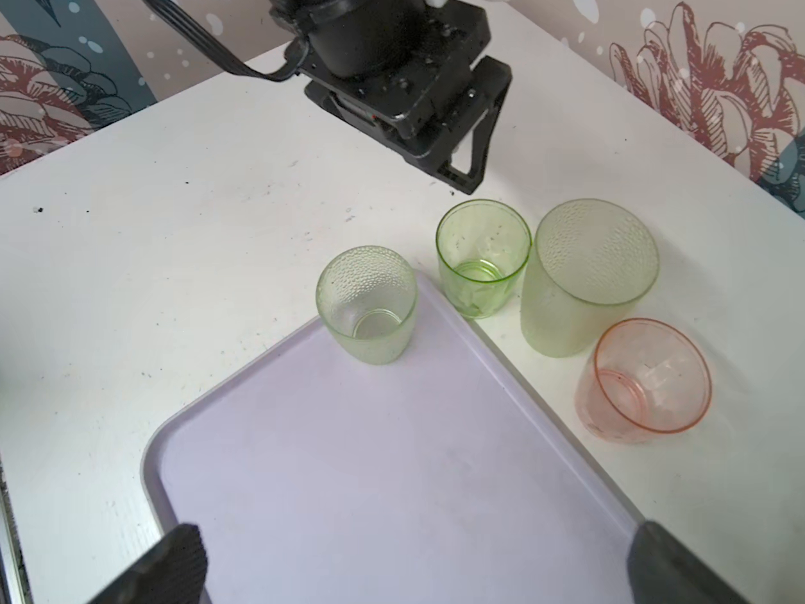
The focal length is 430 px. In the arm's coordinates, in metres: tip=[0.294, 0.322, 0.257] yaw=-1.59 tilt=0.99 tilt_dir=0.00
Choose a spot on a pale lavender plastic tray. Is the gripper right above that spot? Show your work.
Pale lavender plastic tray: pixel (417, 534)
Spot straight below the gripper: (424, 557)
Error right in the image ≈ -0.005 m
Error up in the image ≈ 0.014 m
Image right, in the arm's axes = (cos(yaw), sin(yaw)) = (cos(-1.59), sin(-1.59)) = (-0.019, -1.000)
Image up, in the arm's axes = (-sin(yaw), cos(yaw)) = (1.000, -0.019)
Move = error right * image right + error up * image up = -0.005 * (-0.019, -1.000) + 0.014 * (1.000, -0.019) = (0.014, 0.005) m
Goal = tip + move = (0.294, 0.322) + (0.014, 0.005) = (0.308, 0.327) m
Distance to move = sqrt(0.014^2 + 0.005^2) = 0.015 m
Lined up (within 0.02 m)? 0.015 < 0.02, so yes
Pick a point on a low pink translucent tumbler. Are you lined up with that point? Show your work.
Low pink translucent tumbler: pixel (644, 387)
Spot straight below the gripper: (424, 557)
Error right in the image ≈ 0.176 m
Error up in the image ≈ 0.107 m
Image right, in the arm's axes = (cos(yaw), sin(yaw)) = (cos(-1.59), sin(-1.59)) = (-0.019, -1.000)
Image up, in the arm's axes = (-sin(yaw), cos(yaw)) = (1.000, -0.019)
Move = error right * image right + error up * image up = 0.176 * (-0.019, -1.000) + 0.107 * (1.000, -0.019) = (0.104, -0.178) m
Goal = tip + move = (0.294, 0.322) + (0.104, -0.178) = (0.398, 0.144) m
Distance to move = sqrt(0.104^2 + (-0.178)^2) = 0.206 m
Lined up (within 0.02 m)? 0.206 >= 0.02, so no
